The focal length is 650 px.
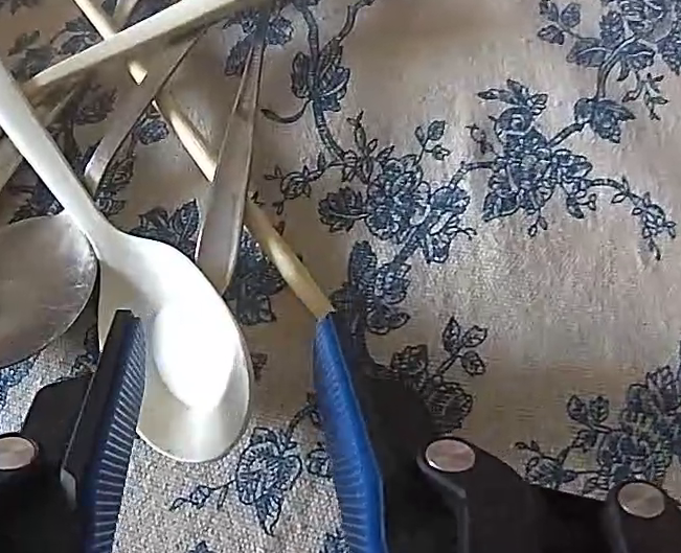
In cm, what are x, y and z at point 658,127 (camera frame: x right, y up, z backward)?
(9.1, 3.8, -16.3)

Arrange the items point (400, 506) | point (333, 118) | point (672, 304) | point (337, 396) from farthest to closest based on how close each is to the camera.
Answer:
point (333, 118)
point (672, 304)
point (337, 396)
point (400, 506)

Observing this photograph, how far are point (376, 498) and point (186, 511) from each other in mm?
65

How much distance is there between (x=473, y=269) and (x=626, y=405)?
48mm

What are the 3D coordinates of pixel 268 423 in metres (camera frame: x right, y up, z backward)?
(-0.015, -0.032, -0.137)

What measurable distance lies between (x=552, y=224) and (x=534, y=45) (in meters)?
0.059

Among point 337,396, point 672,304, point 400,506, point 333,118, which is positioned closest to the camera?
point 400,506

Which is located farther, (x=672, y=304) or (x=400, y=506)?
(x=672, y=304)

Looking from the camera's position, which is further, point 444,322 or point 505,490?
point 444,322

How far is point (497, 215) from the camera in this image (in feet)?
0.505

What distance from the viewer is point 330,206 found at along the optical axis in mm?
159

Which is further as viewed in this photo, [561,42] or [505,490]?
[561,42]

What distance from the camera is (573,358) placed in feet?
0.455

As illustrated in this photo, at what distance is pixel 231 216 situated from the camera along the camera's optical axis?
149 millimetres

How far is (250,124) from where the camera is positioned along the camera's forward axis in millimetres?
162

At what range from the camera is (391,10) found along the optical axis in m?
0.186

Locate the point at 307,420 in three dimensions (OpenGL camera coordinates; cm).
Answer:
(-0.6, -3.1, -13.6)

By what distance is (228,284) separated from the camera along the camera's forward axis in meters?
0.142

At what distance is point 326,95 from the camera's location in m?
0.174

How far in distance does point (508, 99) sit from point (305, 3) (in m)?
0.072

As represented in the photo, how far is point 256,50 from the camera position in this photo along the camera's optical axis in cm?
18.2

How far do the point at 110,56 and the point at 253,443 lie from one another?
4.49 inches

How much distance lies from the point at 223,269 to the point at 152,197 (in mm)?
35
